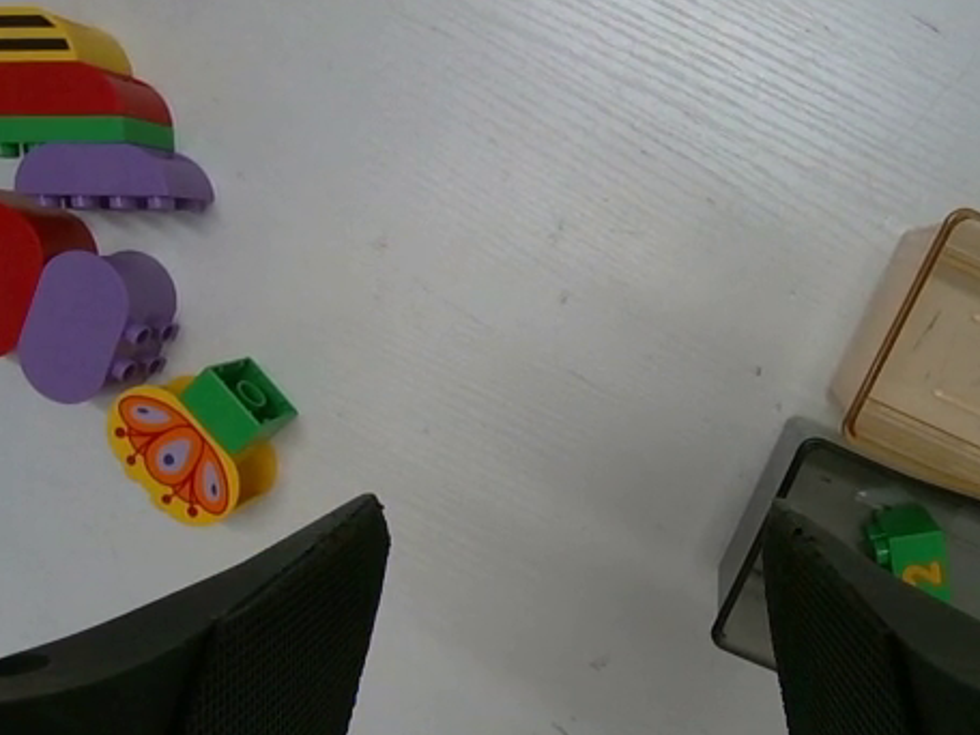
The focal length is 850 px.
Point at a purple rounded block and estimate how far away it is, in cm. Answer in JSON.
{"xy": [102, 314], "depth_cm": 32.6}
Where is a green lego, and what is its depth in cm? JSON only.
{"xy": [231, 398], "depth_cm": 32.6}
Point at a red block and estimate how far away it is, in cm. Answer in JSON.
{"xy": [7, 237], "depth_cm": 32.4}
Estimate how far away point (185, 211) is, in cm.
34.7
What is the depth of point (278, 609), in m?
0.10
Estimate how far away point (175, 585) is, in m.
0.38
